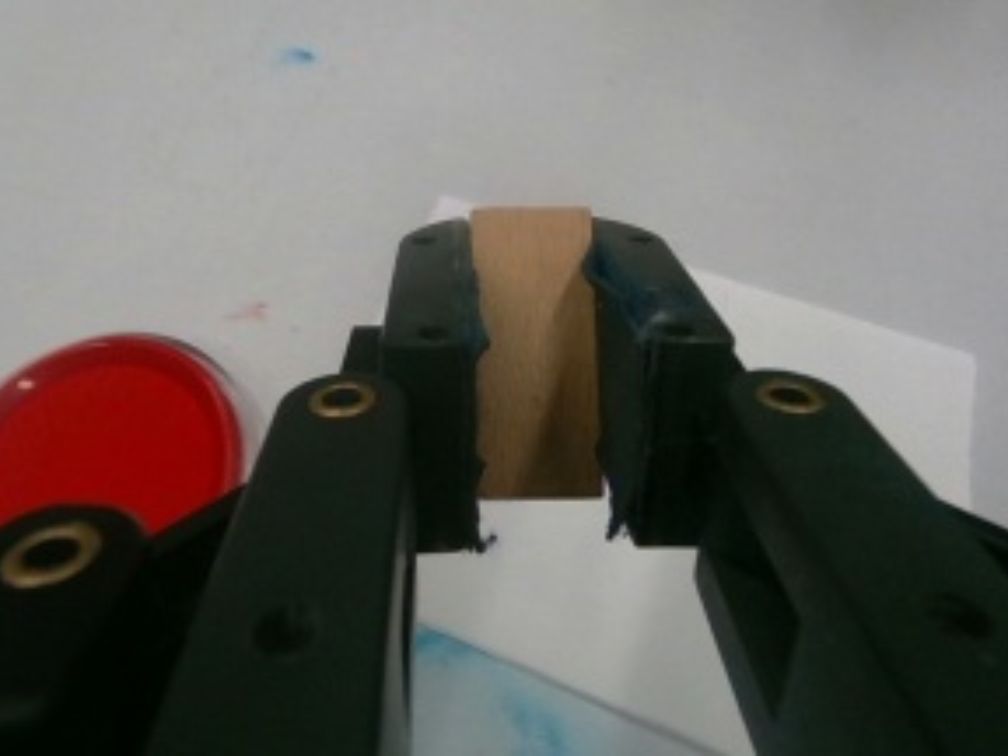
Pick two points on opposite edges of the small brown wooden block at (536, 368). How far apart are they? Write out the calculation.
Real span ~ 4.0 cm
Endpoints: (532, 206), (540, 497)
Span in pixels = sqrt((540 - 532)**2 + (497 - 206)**2) = 291 px
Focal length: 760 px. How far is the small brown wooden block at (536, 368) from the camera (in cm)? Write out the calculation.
Depth = focal length * real span / span in pixels = 760 * 4.0 / 291 = 10.4 cm
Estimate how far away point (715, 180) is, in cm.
21.0
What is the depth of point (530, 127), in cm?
22.6
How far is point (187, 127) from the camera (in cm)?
24.1
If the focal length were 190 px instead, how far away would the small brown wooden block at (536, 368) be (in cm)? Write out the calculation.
Depth = focal length * real span / span in pixels = 190 * 4.0 / 291 = 2.6 cm
